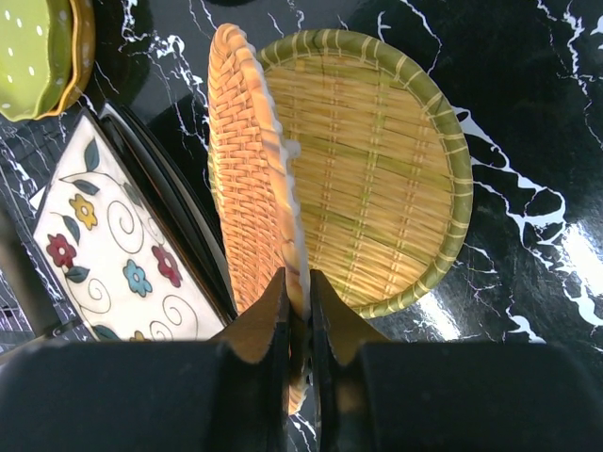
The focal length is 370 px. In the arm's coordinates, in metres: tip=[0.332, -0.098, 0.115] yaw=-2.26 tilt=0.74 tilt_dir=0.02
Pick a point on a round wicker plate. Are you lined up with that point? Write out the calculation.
Round wicker plate: pixel (383, 181)
Where the gripper would land if lowered straight down: (380, 218)
Error right in the picture: about 0.000 m
Error up in the picture: about 0.023 m
Picture right, in the arm's axes = (cos(yaw), sin(yaw)) = (cos(-2.26), sin(-2.26)) = (-0.636, -0.772)
Picture up, in the arm's axes = (-sin(yaw), cos(yaw)) = (0.772, -0.636)
Move = error right * picture right + error up * picture up = 0.000 * (-0.636, -0.772) + 0.023 * (0.772, -0.636) = (0.018, -0.015) m
New position = tip + move = (0.332, -0.098) + (0.018, -0.015) = (0.350, -0.113) m
Length of the move = sqrt(0.018^2 + (-0.015)^2) = 0.023 m
Lined up (within 0.02 m)? 0.023 >= 0.02, so no
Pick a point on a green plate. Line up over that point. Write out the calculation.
Green plate: pixel (34, 25)
Where the gripper would land if lowered straight down: (380, 218)
Error right in the picture: about -0.305 m
Error up in the picture: about 0.132 m
Picture right, in the arm's axes = (cos(yaw), sin(yaw)) = (cos(-2.26), sin(-2.26)) = (-0.636, -0.772)
Picture up, in the arm's axes = (-sin(yaw), cos(yaw)) = (0.772, -0.636)
Move = error right * picture right + error up * picture up = -0.305 * (-0.636, -0.772) + 0.132 * (0.772, -0.636) = (0.296, 0.152) m
New position = tip + move = (0.332, -0.098) + (0.296, 0.152) = (0.628, 0.054) m
Length of the move = sqrt(0.296^2 + 0.152^2) = 0.333 m
Lined up to begin with (within 0.02 m)? 0.333 >= 0.02, so no
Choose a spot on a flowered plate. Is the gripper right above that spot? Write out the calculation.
Flowered plate: pixel (124, 278)
Where the gripper would land if lowered straight down: (380, 218)
Error right in the picture: about -0.226 m
Error up in the picture: about -0.081 m
Picture right, in the arm's axes = (cos(yaw), sin(yaw)) = (cos(-2.26), sin(-2.26)) = (-0.636, -0.772)
Picture up, in the arm's axes = (-sin(yaw), cos(yaw)) = (0.772, -0.636)
Move = error right * picture right + error up * picture up = -0.226 * (-0.636, -0.772) + (-0.081) * (0.772, -0.636) = (0.081, 0.226) m
New position = tip + move = (0.332, -0.098) + (0.081, 0.226) = (0.413, 0.128) m
Length of the move = sqrt(0.081^2 + 0.226^2) = 0.240 m
Lined up (within 0.02 m)? 0.240 >= 0.02, so no
